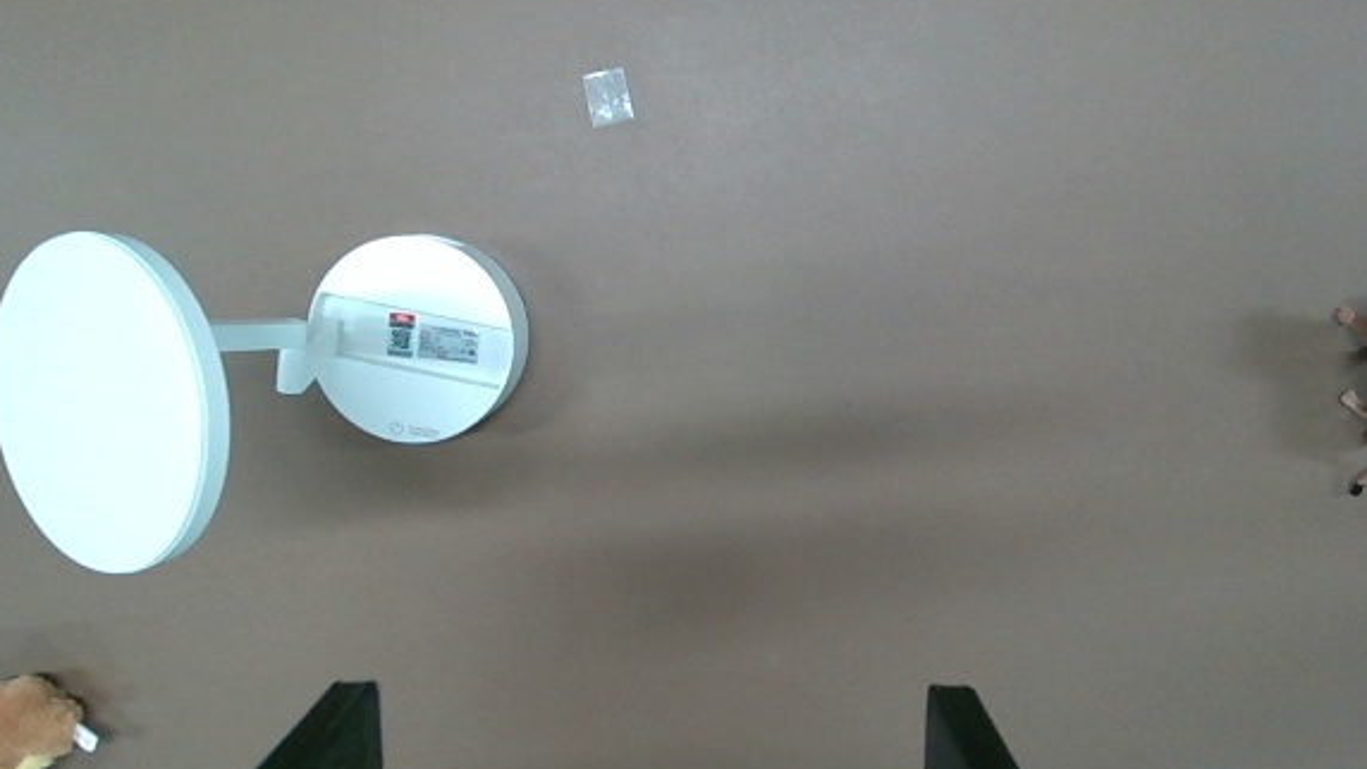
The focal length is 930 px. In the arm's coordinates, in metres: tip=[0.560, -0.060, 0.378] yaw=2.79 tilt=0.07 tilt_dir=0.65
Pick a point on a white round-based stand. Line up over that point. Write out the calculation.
White round-based stand: at (111, 400)
Going straight down, the gripper lands at: (723, 364)
Gap right in the picture: about -0.197 m
Gap up in the picture: about 0.029 m (measured in the arm's xy plane; from this camera angle, the point appears below the landing spot)
Picture right, in the arm's axes = (cos(yaw), sin(yaw)) = (cos(2.79), sin(2.79)) = (-0.939, 0.344)
Picture up, in the arm's axes = (-sin(yaw), cos(yaw)) = (-0.344, -0.939)
Move = gap right * picture right + gap up * picture up = -0.197 * (-0.939, 0.344) + 0.029 * (-0.344, -0.939) = (0.175, -0.095) m
New position = tip + move = (0.560, -0.060) + (0.175, -0.095) = (0.735, -0.155) m
Length of the move = sqrt(0.175^2 + (-0.095)^2) = 0.199 m
Already lined up (within 0.02 m)? 0.199 >= 0.02, so no
